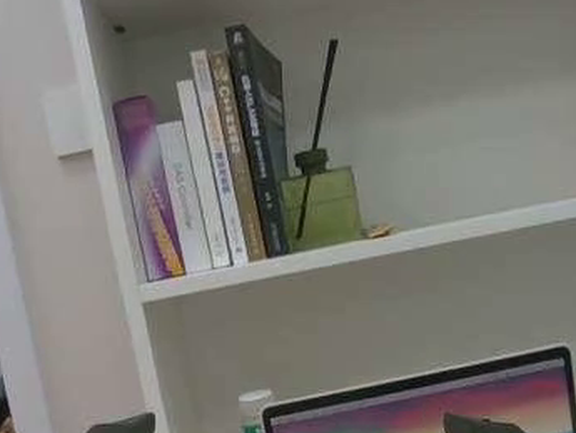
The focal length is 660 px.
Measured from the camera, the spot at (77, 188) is 916mm away.
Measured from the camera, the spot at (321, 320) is 914mm away.
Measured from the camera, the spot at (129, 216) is 705mm away.
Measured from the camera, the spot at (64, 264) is 912mm away.
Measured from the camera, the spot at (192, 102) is 731mm away.
